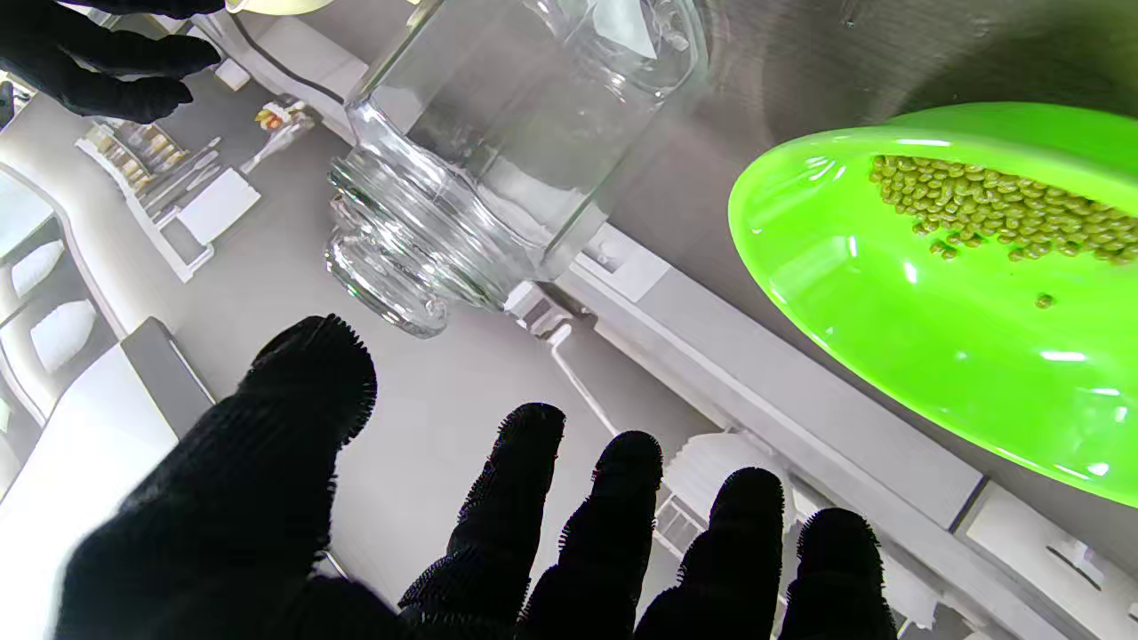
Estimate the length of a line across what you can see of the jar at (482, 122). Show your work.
Physical span ≈ 9.0 cm
Opposite edges: (386, 60), (592, 194)
Span in the image = √((592 − 386)² + (194 − 60)²) = 246 px
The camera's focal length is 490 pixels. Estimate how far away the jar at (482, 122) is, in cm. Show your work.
Depth = focal length × physical span ÷ span in the image = 490 × 9.0 ÷ 246 = 17.9 cm
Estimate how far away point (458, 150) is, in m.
0.183
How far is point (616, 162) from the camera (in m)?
0.201
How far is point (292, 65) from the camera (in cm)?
73.8
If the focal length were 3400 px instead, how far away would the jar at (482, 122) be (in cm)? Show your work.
Depth = focal length × physical span ÷ span in the image = 3400 × 9.0 ÷ 246 = 124.4 cm
